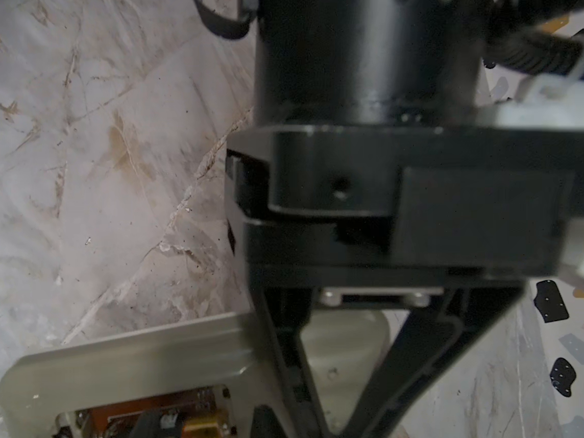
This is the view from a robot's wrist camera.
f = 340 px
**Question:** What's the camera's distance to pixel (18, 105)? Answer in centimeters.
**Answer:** About 20.1 centimeters from the camera.

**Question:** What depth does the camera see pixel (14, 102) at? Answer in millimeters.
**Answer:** Close to 200 millimeters.

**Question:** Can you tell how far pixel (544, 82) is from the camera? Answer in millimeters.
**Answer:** Looks like 99 millimeters.

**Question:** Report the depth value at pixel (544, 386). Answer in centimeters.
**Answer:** Looks like 56.5 centimeters.

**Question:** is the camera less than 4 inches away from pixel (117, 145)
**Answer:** no

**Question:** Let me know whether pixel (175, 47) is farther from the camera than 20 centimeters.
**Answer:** yes

